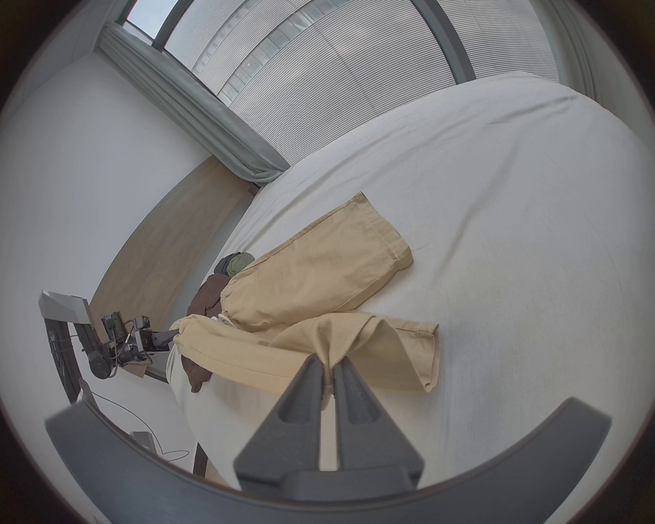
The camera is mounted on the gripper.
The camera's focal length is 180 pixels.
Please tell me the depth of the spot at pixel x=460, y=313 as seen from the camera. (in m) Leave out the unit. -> 0.151
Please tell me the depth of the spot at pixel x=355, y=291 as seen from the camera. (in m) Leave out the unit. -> 0.234
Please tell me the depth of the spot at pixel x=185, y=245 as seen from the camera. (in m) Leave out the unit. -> 0.842
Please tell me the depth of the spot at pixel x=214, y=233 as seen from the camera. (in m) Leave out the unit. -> 0.999
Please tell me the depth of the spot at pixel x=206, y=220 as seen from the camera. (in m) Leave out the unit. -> 0.970
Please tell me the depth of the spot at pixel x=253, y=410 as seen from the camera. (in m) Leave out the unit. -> 0.230
